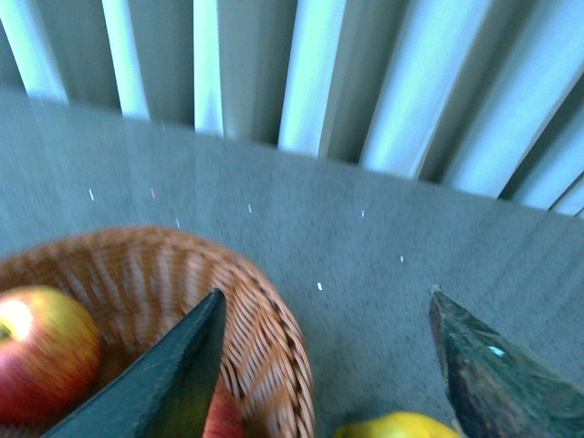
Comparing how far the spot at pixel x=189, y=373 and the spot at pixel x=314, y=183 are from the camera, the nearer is the spot at pixel x=189, y=373.
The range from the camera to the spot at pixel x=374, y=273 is 15.4 in.
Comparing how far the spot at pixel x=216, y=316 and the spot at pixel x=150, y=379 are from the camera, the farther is the spot at pixel x=216, y=316.
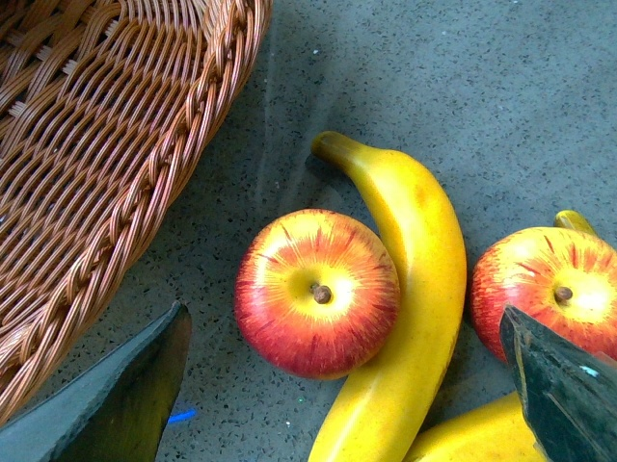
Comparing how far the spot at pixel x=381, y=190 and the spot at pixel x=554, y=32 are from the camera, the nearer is the spot at pixel x=381, y=190.
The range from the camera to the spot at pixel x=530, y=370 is 3.4 in.
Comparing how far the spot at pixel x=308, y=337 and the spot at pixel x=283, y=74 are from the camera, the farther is the spot at pixel x=283, y=74.
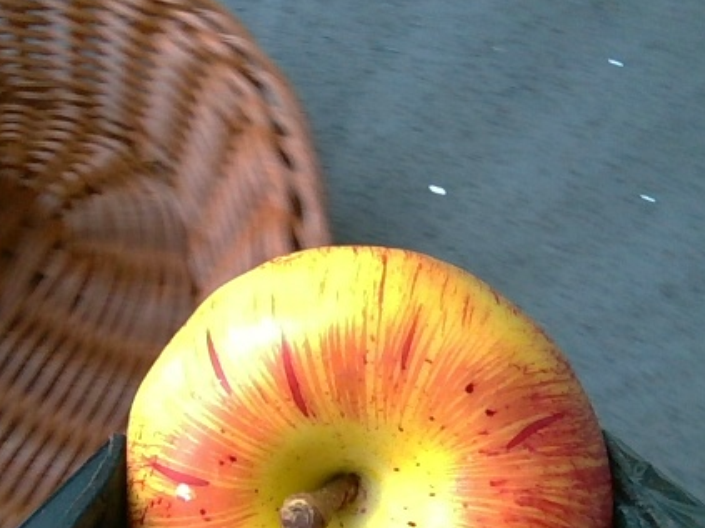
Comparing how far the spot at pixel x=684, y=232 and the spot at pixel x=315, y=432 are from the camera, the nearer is the spot at pixel x=315, y=432.
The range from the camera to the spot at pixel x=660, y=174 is 13.5 in.
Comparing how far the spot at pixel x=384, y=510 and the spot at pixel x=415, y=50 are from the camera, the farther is the spot at pixel x=415, y=50.
